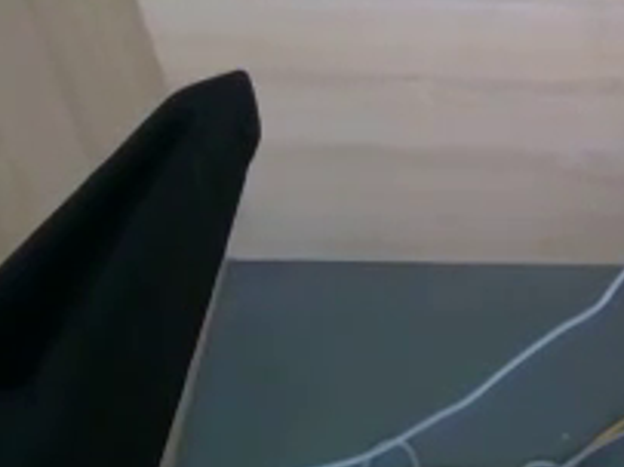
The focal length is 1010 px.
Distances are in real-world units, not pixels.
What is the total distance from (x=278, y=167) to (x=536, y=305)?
33.8cm

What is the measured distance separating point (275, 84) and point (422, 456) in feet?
1.393

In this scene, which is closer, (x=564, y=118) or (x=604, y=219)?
(x=564, y=118)

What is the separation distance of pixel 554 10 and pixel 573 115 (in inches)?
5.55

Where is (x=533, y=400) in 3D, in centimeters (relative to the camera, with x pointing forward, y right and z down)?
(115.8, 24.7, 18.8)

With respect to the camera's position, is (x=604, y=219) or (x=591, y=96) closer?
(x=591, y=96)

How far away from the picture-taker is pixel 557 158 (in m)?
1.101

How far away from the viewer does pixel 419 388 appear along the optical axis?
3.918 feet

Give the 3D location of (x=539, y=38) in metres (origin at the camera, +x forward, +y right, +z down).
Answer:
(0.971, 0.215, -0.186)

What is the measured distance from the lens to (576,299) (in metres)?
1.216

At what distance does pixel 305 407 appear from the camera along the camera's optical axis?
47.47 inches

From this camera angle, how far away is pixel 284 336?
4.125ft

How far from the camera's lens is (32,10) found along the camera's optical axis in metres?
0.834

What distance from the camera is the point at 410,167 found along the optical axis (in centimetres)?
115.0

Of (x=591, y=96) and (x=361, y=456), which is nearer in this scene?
(x=591, y=96)

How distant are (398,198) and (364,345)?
0.175 m

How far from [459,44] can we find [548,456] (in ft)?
1.497

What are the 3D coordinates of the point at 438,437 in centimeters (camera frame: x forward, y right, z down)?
(115.7, 14.0, 22.2)

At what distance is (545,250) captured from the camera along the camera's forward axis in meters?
1.233

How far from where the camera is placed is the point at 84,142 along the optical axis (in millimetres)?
931

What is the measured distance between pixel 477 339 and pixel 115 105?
1.593ft
